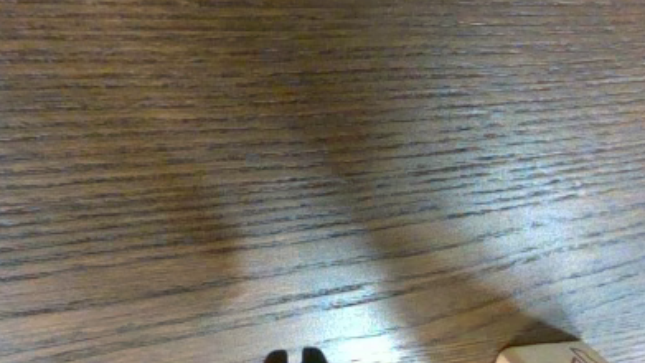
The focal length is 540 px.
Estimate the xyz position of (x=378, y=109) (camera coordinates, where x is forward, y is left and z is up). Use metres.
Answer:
(0.098, -0.010, 0.013)

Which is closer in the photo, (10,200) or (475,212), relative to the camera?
(10,200)

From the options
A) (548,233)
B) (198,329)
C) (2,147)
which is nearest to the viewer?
(2,147)

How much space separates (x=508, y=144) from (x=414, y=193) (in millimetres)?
22

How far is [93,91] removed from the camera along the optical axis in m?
0.080

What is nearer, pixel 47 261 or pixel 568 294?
pixel 47 261

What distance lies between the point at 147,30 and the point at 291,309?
6.1 cm

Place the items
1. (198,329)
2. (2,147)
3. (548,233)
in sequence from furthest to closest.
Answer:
(548,233)
(198,329)
(2,147)

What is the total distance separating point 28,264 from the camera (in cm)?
8.7

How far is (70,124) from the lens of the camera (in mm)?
81

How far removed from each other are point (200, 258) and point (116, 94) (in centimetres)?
3.3

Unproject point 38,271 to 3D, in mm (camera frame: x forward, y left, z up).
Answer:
(88, 48, -15)

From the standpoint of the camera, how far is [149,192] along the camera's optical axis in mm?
90

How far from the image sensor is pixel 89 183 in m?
0.085

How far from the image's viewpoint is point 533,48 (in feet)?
0.344

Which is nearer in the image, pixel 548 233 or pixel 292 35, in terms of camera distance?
pixel 292 35

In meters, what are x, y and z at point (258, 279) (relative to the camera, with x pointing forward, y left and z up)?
(0.104, 0.013, -0.019)

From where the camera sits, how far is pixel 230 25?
84mm

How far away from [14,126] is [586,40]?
105 millimetres

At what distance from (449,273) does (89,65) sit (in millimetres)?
85

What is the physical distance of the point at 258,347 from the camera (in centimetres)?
11.1

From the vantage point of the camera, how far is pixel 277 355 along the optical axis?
8.9 cm
